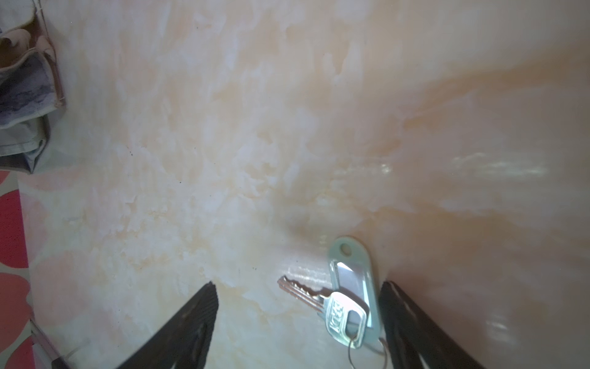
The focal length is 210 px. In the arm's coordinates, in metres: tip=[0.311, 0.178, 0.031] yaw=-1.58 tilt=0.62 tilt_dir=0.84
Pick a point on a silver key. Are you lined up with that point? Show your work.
Silver key: pixel (335, 305)
Where the gripper would land, going straight down: (316, 274)
Offset right in the picture: about 0.012 m
Offset up in the picture: about -0.012 m
Picture right, in the arm's axes = (cos(yaw), sin(yaw)) = (cos(-1.58), sin(-1.58)) = (-0.009, -1.000)
Picture up, in the arm's axes = (-sin(yaw), cos(yaw)) = (1.000, -0.009)
Move = offset right * picture right + offset up * picture up = 0.012 * (-0.009, -1.000) + (-0.012) * (1.000, -0.009) = (-0.012, -0.012) m
Target = tip + move = (0.311, 0.178) + (-0.012, -0.012) = (0.299, 0.166) m
Distance to move = sqrt((-0.012)^2 + (-0.012)^2) = 0.017 m
Lined up (within 0.02 m)? 0.017 < 0.02, so yes
